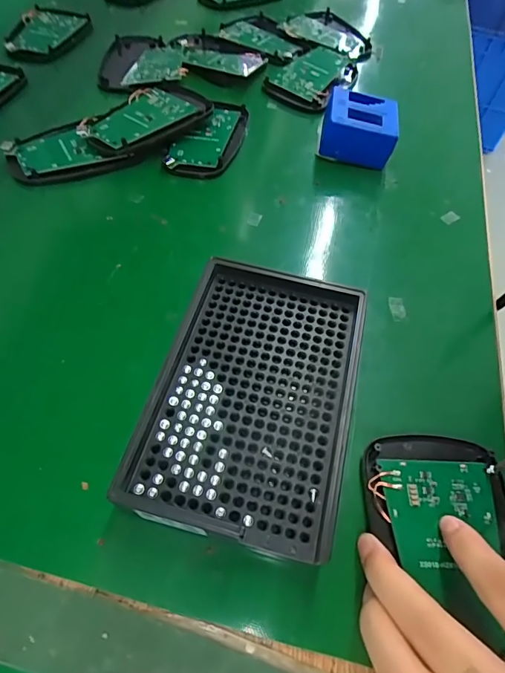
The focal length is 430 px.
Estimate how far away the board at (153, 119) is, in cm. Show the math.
Opposite edges: (95, 150), (197, 93)
Actual size ≈ 9.1 cm
Size in the image = sqrt((197 - 95)^2 + (150 - 93)^2) = 117 px
Depth = focal length * actual size / size in the image = 430 * 9.1 / 117 = 33.4 cm
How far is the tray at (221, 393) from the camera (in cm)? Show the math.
Opposite edges: (277, 271), (217, 534)
Actual size ≈ 13.3 cm
Size in the image = sqrt((277 - 217)^2 + (534 - 271)^2) = 270 px
Depth = focal length * actual size / size in the image = 430 * 13.3 / 270 = 21.2 cm
